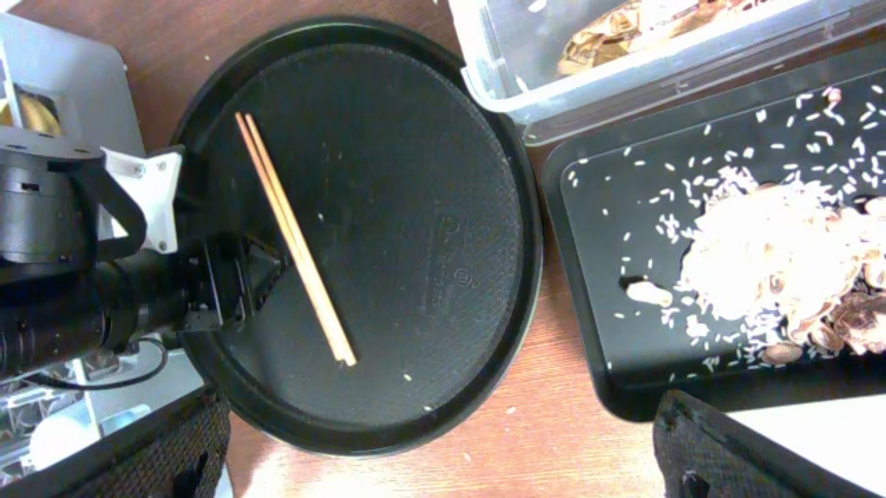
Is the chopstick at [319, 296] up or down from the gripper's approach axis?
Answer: down
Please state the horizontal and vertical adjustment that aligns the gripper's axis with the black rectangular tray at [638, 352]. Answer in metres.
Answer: 0.140 to the right, 0.128 down
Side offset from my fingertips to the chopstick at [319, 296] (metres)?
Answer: 0.107 to the left
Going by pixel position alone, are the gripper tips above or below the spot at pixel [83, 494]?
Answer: above
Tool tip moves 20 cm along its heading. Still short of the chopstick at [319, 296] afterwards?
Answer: yes
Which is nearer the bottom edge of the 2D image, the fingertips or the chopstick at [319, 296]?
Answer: the fingertips
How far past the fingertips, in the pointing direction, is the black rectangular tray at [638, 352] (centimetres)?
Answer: 18.7
